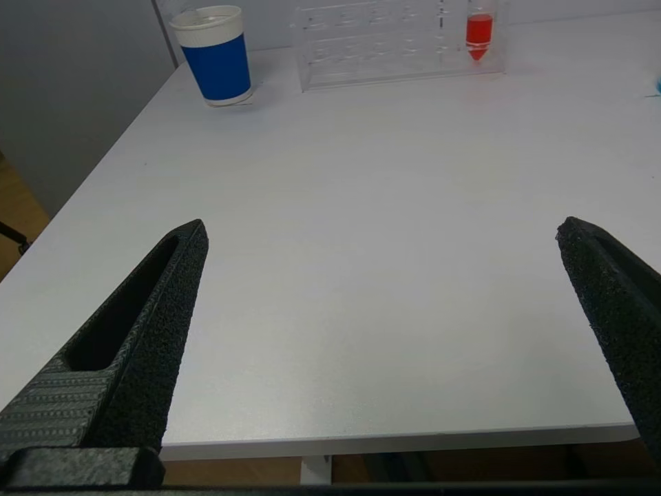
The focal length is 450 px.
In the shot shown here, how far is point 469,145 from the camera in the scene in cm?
38.3

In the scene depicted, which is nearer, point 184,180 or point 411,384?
point 411,384

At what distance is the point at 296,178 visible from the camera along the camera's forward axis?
385 mm

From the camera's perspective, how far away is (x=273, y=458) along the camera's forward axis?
0.250 m

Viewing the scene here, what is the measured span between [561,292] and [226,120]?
15.02 inches

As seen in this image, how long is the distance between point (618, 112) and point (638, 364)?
398 mm

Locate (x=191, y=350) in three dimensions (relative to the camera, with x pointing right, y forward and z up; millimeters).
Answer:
(-81, 266, -60)

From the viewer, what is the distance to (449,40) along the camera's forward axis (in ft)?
1.750

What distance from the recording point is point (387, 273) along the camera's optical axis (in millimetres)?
288

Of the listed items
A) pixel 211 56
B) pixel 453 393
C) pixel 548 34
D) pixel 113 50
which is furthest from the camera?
pixel 113 50

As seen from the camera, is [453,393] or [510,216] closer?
[453,393]

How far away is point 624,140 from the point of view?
0.357m

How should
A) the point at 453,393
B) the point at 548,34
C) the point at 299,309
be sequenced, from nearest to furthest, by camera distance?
the point at 453,393 < the point at 299,309 < the point at 548,34

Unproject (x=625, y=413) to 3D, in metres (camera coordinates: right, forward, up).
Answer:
(0.137, 0.199, -0.077)

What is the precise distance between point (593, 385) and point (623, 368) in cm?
14.7

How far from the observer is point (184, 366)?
25.6 centimetres

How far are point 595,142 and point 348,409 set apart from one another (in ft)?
1.000

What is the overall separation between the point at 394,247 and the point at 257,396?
132mm

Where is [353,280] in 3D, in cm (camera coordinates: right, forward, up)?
(1.5, 28.8, -2.1)

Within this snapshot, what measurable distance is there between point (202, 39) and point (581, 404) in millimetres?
470

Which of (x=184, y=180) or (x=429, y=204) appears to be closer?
(x=429, y=204)

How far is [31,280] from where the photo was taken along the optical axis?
13.25 inches

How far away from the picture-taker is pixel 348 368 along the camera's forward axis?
0.790 ft
